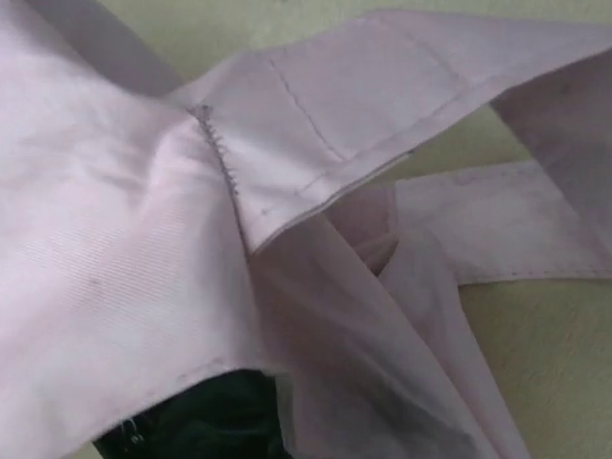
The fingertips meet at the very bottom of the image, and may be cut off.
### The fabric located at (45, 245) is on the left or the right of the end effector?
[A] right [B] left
B

